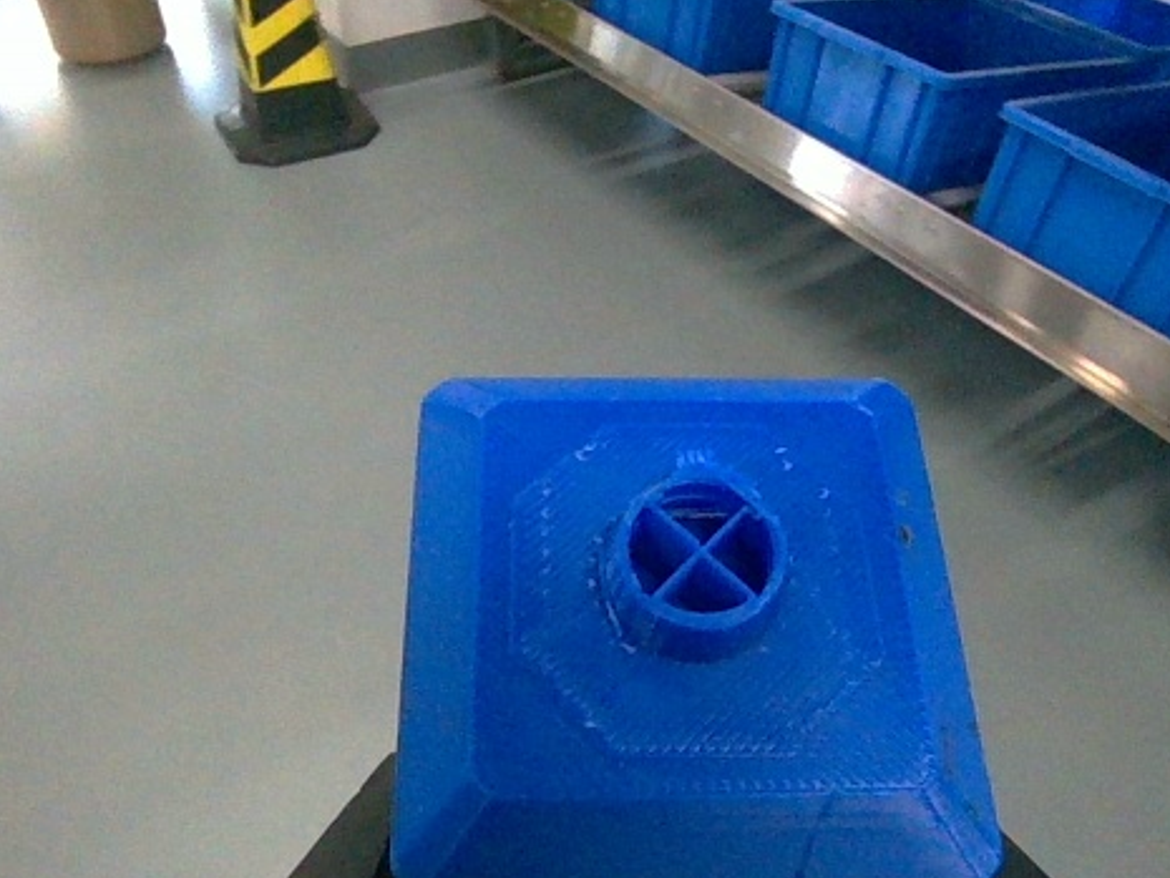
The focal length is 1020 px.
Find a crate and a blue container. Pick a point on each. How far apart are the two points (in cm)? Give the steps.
Crate: at (904, 81), depth ≈ 141.8 cm
Blue container: at (693, 738), depth ≈ 7.2 cm
Difference in the image plane ≈ 79.0 cm
Depth difference = 141.8 − 7.2 = 134.6 cm
Straight-line distance = √(difference in the image plane² + depth difference²) = √(79.0² + 134.6²) = 156.1 cm
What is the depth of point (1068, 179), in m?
1.270
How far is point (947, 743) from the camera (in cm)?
7.4
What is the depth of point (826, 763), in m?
0.072
